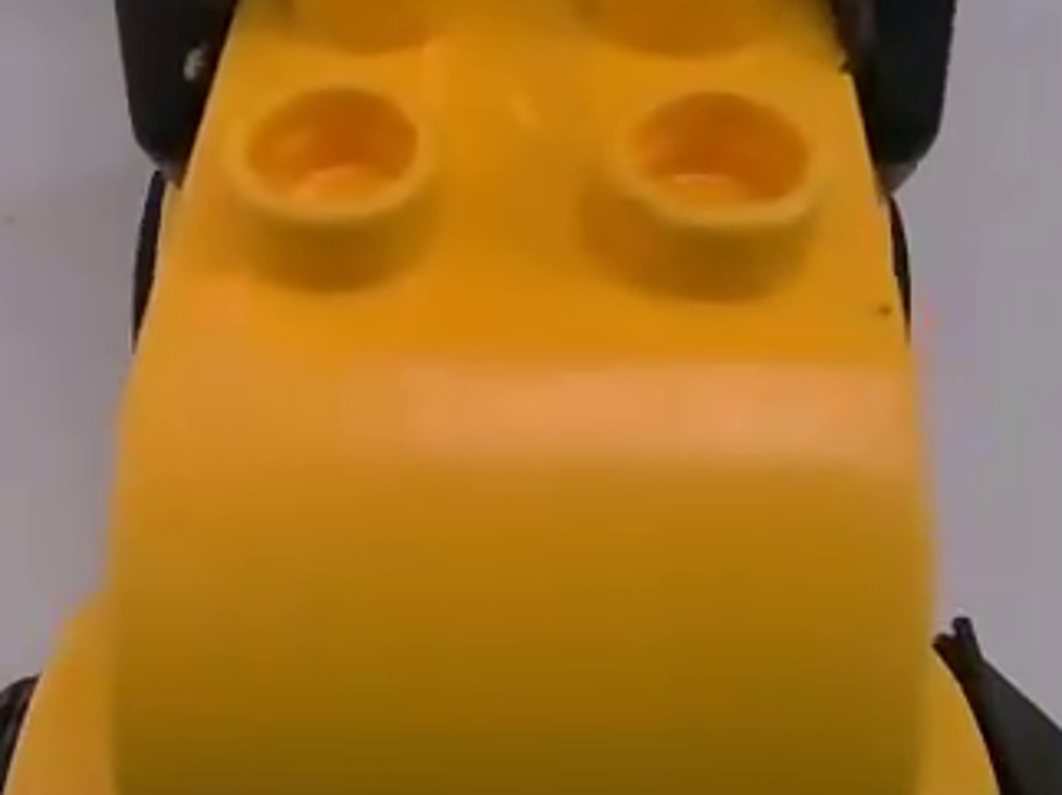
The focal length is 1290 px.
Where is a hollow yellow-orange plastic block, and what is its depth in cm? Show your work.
Position in the image: (517, 596)
Opposite edges: (133, 377), (914, 420)
Size in pixels = √((914 - 133)² + (420 - 377)²) = 782 px
Actual size ≈ 3.3 cm
Distance = focal length · actual size / size in pixels = 1290 · 3.3 / 782 = 5.4 cm
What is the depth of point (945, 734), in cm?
7.2
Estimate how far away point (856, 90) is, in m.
0.070
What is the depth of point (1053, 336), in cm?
12.9
